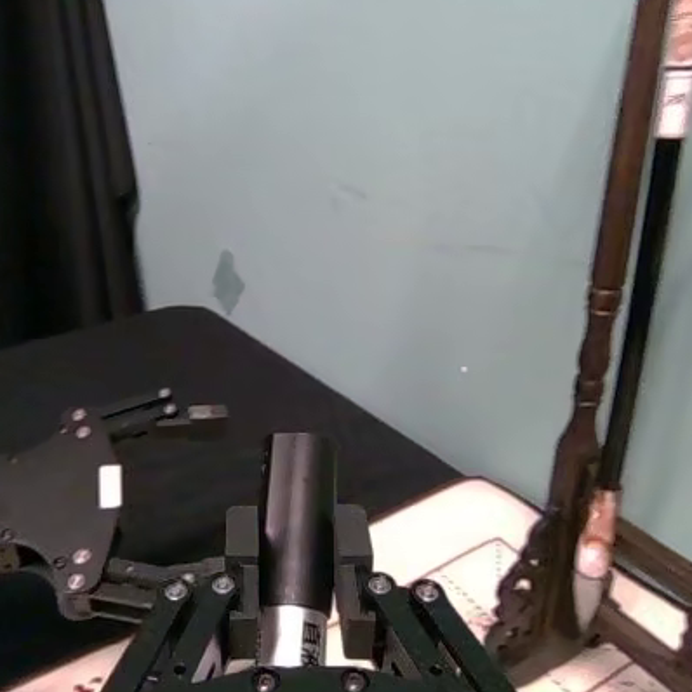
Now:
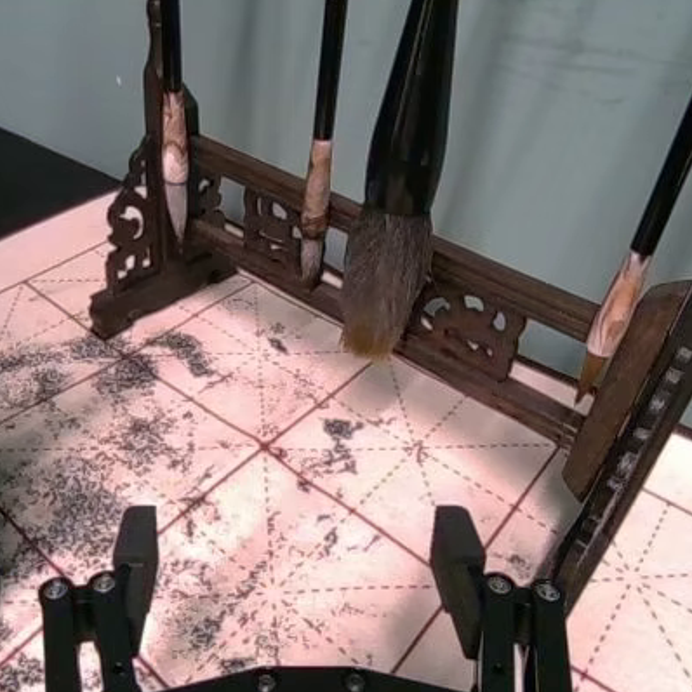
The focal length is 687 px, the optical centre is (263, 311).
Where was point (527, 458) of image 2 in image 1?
out of view
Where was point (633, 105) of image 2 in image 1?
out of view
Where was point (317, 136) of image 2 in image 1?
out of view
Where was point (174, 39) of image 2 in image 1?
[622, 438]
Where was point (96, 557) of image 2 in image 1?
out of view
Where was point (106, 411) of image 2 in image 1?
out of view
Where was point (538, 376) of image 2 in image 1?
out of view
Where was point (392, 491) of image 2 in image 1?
out of view
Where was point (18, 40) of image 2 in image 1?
[353, 310]
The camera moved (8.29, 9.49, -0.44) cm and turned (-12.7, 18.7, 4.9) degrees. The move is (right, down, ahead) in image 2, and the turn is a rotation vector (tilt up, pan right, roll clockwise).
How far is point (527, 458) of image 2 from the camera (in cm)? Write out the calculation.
Match in image 1: out of view, so can't triangulate
Depth ≈ 31.2 cm
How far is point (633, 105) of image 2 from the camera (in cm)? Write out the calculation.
Match in image 1: out of view, so can't triangulate
Depth ≈ 29.5 cm
